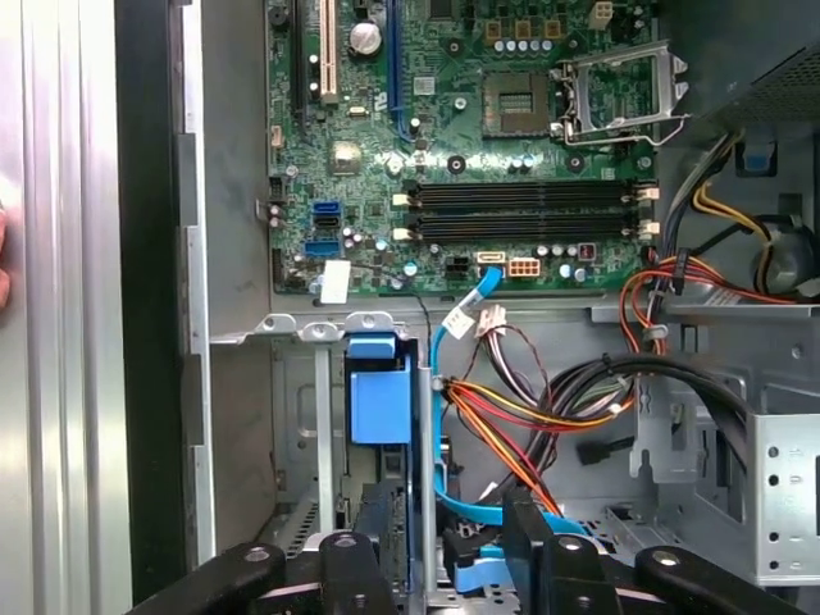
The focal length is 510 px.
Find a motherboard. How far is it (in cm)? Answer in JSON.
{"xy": [487, 128], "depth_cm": 32.2}
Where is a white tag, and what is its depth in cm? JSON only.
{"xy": [336, 281], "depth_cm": 26.7}
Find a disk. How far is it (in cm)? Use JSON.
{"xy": [381, 399], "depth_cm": 18.5}
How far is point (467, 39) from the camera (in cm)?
32.3
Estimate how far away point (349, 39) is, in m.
0.32
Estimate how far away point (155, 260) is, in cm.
16.9
